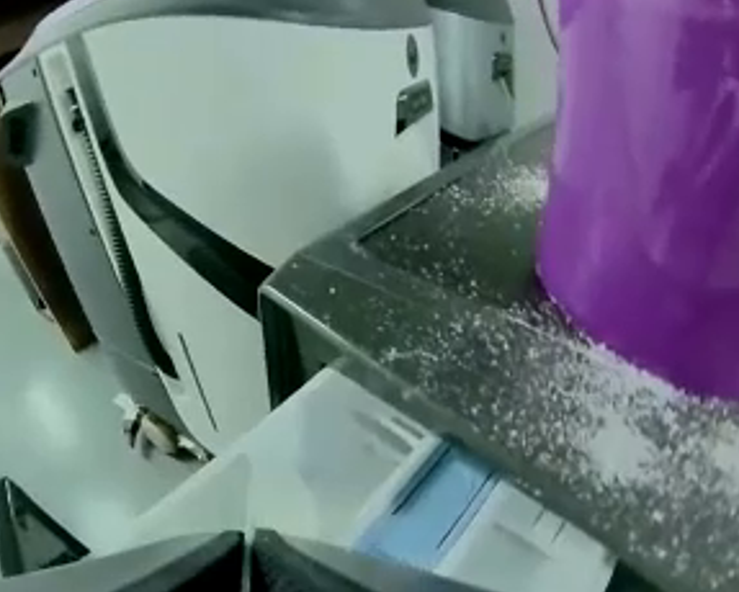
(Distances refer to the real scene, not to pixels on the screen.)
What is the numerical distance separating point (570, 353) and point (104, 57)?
0.480 metres

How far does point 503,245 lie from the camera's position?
213mm

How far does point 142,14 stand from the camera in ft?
0.959

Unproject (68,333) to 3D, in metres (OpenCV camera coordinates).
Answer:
(-1.117, 0.120, 1.164)

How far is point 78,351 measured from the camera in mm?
1206

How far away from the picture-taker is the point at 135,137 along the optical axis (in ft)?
1.216

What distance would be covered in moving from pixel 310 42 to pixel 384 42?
0.113 m

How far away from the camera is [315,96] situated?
1.174ft

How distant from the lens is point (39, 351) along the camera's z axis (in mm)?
1194

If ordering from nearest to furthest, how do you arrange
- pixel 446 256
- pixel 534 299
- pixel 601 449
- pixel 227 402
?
pixel 601 449 < pixel 534 299 < pixel 446 256 < pixel 227 402

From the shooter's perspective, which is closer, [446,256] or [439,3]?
[446,256]

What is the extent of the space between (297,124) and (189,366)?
1.320 feet

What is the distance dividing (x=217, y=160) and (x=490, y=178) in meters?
0.261

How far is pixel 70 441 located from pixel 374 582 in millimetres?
1281

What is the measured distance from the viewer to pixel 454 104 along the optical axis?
3.055 ft

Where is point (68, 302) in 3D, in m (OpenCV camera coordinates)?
(-1.106, -0.001, 1.162)

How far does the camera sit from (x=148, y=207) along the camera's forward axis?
1.363ft

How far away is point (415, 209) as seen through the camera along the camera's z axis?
248mm

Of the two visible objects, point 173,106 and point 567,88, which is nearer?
point 567,88

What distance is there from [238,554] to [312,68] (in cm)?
38.5

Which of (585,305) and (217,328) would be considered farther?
(217,328)

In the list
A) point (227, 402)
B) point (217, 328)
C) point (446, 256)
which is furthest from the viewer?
point (227, 402)

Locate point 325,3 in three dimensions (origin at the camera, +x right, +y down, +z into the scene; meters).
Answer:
(-0.026, -0.276, 0.329)
